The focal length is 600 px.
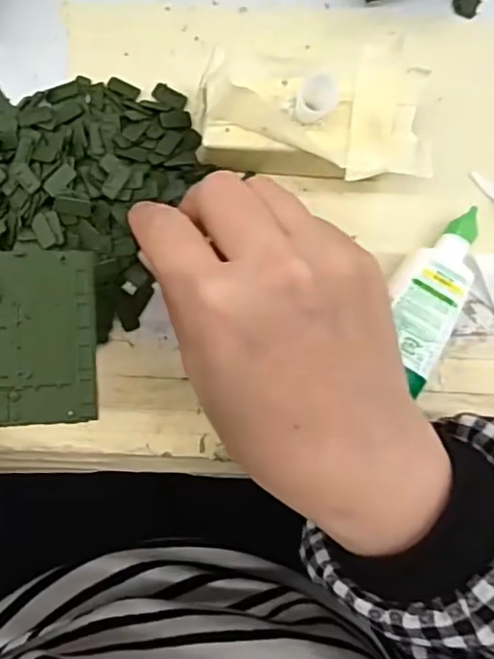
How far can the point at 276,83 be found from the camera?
0.772 feet

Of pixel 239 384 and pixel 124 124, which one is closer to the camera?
pixel 239 384

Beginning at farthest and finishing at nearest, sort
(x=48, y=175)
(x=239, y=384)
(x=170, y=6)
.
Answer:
1. (x=170, y=6)
2. (x=48, y=175)
3. (x=239, y=384)

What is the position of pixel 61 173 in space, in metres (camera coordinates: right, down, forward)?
(-0.076, -0.063, 0.235)

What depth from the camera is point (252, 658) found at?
0.885 feet

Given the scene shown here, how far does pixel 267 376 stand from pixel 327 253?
0.138 ft

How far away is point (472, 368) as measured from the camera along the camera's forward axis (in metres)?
0.279

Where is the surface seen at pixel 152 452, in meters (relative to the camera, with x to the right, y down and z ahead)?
(-0.042, 0.053, 0.256)

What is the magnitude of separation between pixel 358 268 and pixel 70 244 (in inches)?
4.49

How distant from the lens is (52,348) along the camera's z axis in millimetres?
151

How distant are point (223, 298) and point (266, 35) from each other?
0.148m

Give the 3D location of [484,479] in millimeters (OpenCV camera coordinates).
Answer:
(79, 52, 227)

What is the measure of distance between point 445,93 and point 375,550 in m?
0.192

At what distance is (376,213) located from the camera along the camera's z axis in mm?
274

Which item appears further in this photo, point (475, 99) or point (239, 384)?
point (475, 99)

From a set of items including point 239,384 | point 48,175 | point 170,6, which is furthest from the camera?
point 170,6

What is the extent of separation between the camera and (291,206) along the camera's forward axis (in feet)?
0.688

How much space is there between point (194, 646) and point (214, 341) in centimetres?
17.2

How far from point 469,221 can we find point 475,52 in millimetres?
76

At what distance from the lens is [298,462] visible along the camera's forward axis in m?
0.198

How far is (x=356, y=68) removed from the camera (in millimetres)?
240

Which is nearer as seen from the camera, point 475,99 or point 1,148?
point 1,148

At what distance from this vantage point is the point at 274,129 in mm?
232
